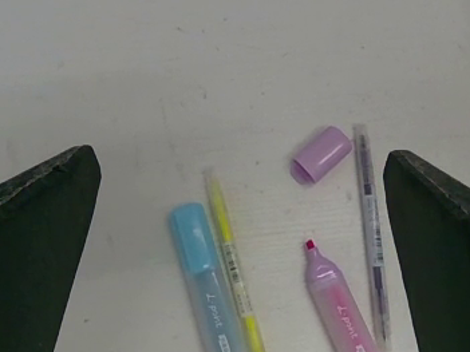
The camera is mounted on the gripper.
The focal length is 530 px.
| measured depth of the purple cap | 368 millimetres |
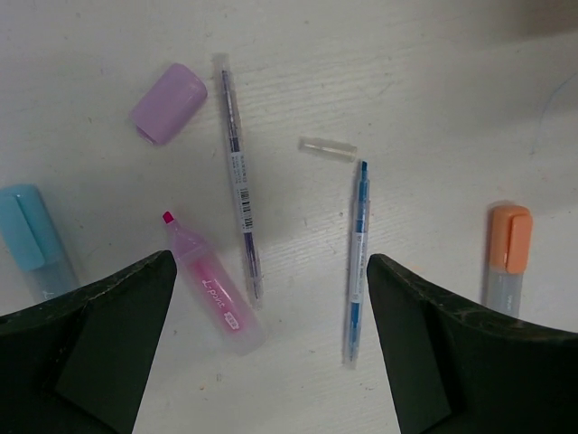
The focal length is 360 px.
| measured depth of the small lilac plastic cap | 185 millimetres |
